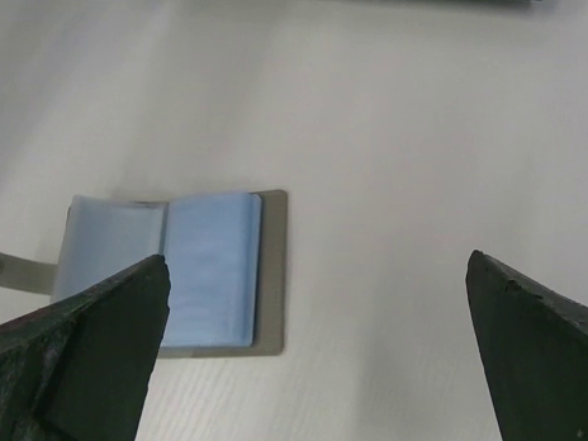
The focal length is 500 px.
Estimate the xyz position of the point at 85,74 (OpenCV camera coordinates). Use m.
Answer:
(-0.179, -0.127, 0.435)

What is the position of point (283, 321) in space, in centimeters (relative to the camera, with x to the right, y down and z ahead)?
(-0.6, 5.9, 29.7)

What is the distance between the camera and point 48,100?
441 mm

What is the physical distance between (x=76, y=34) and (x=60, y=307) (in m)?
0.428

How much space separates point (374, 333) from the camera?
276 mm

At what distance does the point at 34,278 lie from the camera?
0.352 metres

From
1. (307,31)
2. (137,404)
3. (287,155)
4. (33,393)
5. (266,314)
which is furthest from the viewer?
(307,31)

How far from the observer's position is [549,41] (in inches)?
11.54

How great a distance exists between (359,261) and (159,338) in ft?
0.550

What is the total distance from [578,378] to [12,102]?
0.499 metres

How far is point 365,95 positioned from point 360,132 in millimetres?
28

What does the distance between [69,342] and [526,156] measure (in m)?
0.260

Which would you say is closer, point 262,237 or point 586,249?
point 586,249

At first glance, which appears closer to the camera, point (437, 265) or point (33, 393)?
point (33, 393)

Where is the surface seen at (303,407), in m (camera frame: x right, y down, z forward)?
(0.006, 0.103, 0.277)

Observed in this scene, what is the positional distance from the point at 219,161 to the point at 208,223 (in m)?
0.052

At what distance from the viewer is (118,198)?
375 mm

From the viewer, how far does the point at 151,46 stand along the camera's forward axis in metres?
0.418

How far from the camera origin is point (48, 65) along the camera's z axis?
0.457 meters

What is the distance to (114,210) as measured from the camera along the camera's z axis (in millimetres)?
349

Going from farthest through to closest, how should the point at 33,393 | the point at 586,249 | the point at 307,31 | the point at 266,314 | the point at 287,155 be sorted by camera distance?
1. the point at 307,31
2. the point at 287,155
3. the point at 266,314
4. the point at 586,249
5. the point at 33,393

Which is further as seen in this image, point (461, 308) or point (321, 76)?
point (321, 76)

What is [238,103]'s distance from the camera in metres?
0.365
